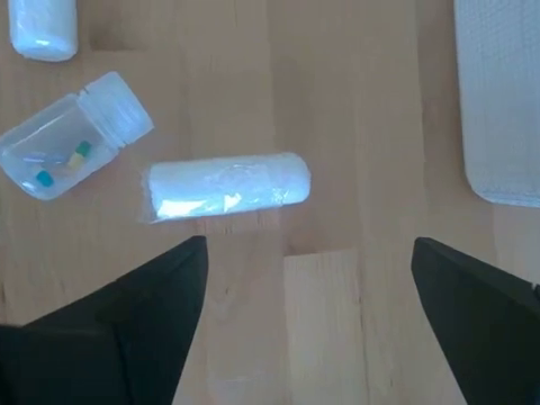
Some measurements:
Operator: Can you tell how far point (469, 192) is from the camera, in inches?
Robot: around 9 inches
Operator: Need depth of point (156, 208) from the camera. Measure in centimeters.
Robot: around 17 centimeters
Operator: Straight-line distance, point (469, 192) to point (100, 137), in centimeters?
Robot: around 21 centimeters
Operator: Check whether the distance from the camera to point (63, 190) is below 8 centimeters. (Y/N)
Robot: N
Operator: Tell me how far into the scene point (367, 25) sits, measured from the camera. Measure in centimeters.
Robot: around 22 centimeters
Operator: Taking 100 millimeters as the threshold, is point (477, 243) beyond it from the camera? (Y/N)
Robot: Y
